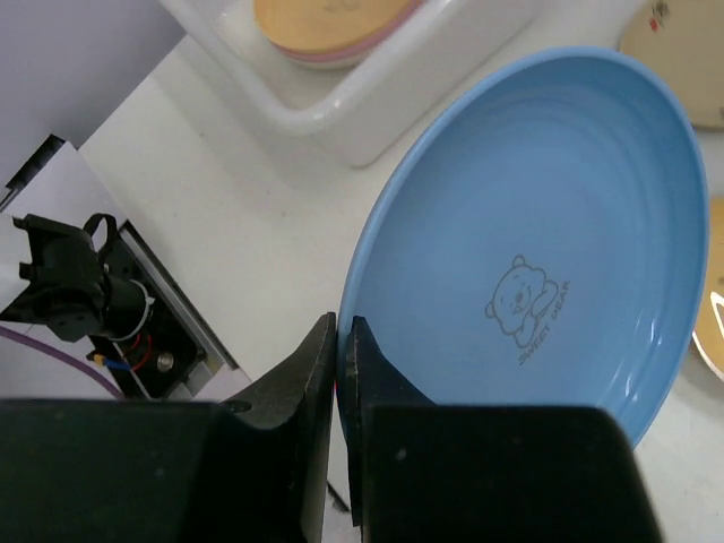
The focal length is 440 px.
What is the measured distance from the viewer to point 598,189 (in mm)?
187

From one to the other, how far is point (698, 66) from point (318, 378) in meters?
0.440

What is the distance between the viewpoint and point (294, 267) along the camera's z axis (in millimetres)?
434

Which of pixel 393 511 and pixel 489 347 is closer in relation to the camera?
pixel 393 511

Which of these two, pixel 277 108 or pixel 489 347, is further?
pixel 277 108

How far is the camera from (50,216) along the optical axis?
22.41 inches

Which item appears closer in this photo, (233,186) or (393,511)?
(393,511)

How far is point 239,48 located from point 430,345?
1.717ft

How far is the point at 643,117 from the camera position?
17.2cm

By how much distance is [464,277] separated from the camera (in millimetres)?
169

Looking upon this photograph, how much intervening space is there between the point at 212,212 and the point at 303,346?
41.6cm

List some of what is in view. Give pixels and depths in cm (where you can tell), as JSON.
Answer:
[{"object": "round blue plate", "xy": [543, 226], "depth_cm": 18.1}, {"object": "plastic bin", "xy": [373, 102], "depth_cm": 35.8}, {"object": "tan plate", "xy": [329, 17]}]

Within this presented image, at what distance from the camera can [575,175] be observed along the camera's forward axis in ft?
0.589

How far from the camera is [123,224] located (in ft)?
1.738

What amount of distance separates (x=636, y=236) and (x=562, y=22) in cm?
31.6

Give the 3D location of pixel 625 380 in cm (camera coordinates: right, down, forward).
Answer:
(13.0, 5.1, 21.7)

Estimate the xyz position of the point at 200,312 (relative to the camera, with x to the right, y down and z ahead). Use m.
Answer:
(-0.165, 0.035, 0.453)

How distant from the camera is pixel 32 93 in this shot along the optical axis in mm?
562
